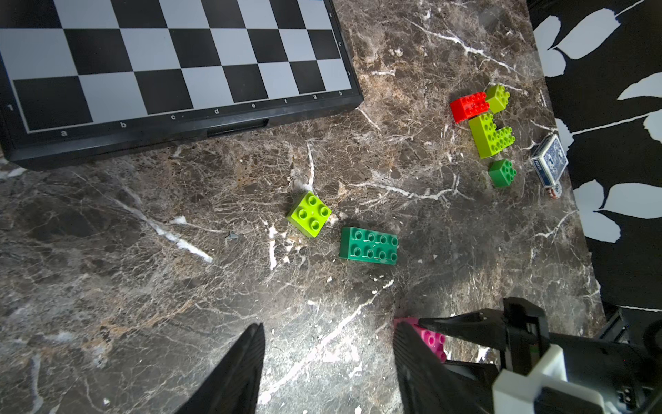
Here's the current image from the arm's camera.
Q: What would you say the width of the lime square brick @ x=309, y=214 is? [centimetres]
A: 3.5 cm
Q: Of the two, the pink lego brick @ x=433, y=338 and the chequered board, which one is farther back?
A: the pink lego brick
